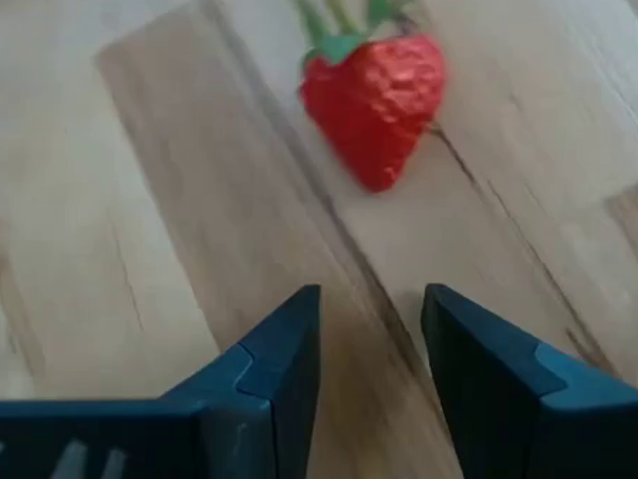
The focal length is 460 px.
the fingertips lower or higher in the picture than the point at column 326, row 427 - higher
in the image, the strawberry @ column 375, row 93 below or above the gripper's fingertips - above
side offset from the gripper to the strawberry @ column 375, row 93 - 0.2 cm left
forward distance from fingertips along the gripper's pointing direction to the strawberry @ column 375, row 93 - 1.0 cm
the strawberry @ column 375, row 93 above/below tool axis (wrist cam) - 4.7 cm up
